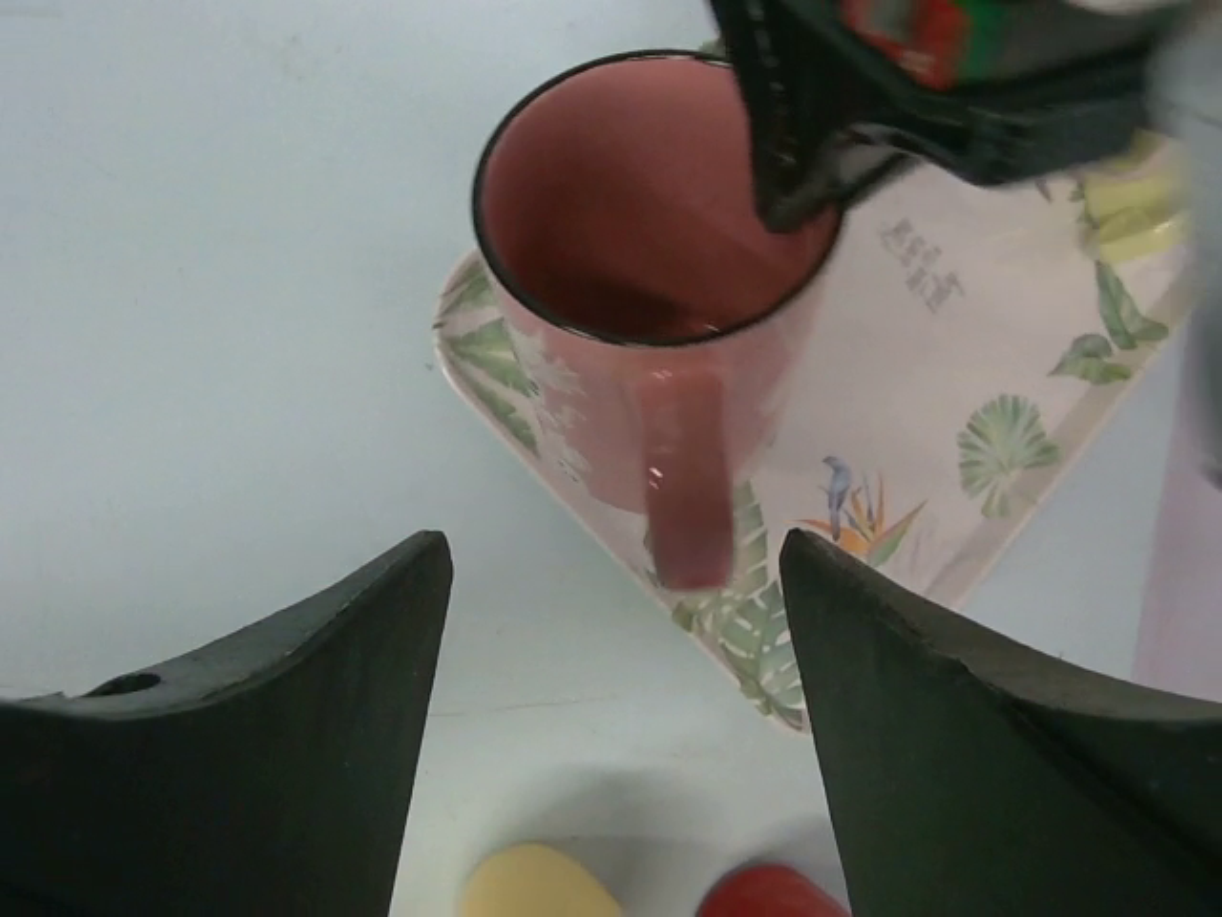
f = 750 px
When rendering a z-buffer whose values increase with distance from the camera, which has the smaller value, the mug handle or the pink mug?
Answer:
The mug handle.
For the leaf-print tray at 978,344 to come late in a sideways sweep across the picture, which side should the sweep start on, right or left?
Answer:
Left.
